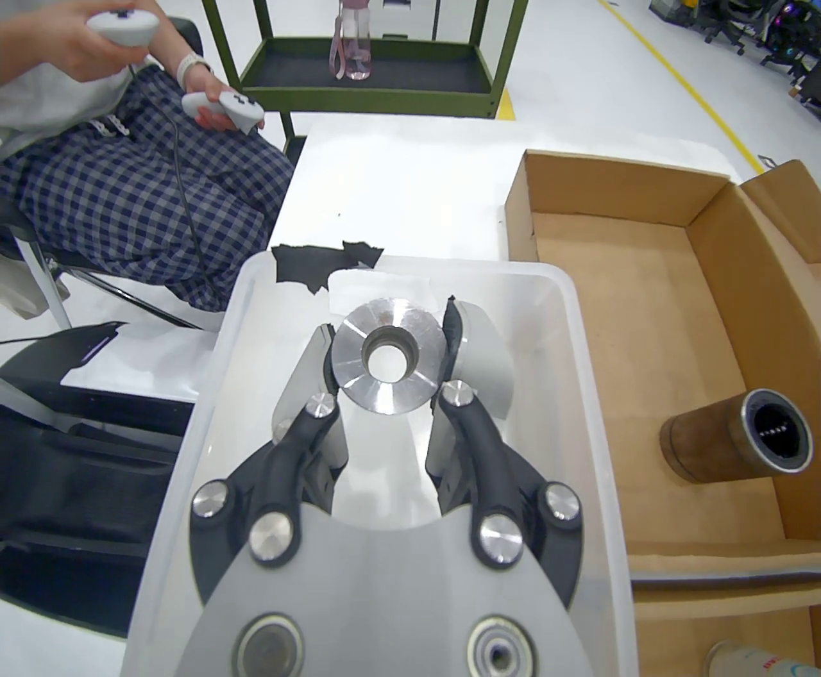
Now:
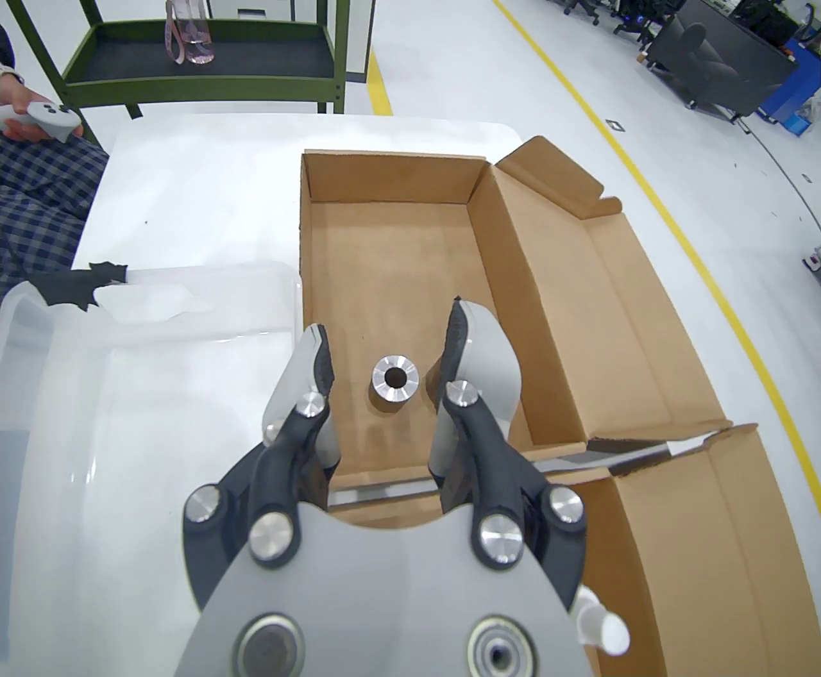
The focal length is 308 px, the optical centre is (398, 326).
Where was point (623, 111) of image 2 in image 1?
[777, 148]
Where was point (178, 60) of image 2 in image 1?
[338, 75]
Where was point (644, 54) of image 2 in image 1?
[797, 88]
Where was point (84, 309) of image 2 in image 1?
[314, 291]
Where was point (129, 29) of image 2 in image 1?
[296, 45]
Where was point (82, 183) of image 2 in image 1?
[259, 175]
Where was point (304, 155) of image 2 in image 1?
[526, 155]
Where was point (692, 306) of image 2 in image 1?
out of view
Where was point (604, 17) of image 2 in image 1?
[749, 47]
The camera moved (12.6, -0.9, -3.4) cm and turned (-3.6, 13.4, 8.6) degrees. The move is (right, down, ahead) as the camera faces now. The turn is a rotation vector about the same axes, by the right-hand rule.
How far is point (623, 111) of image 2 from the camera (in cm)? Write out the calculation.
In image 1: (777, 148)
Lens distortion: too large to triangulate
Estimated depth ≈ 200.8 cm
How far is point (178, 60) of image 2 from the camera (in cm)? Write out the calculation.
In image 1: (338, 75)
Lens distortion: too large to triangulate
Estimated depth ≈ 74.8 cm
